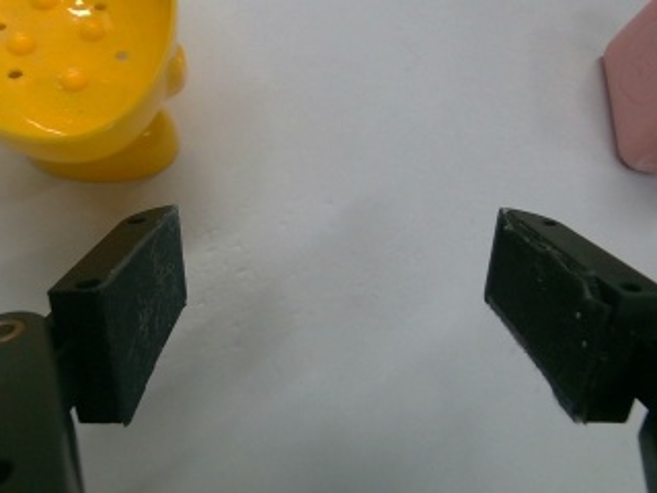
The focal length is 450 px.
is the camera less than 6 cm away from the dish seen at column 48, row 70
No

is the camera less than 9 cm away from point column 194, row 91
No

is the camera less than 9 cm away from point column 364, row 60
No

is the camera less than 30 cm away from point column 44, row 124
Yes

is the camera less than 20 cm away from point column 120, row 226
Yes

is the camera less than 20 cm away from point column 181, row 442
Yes

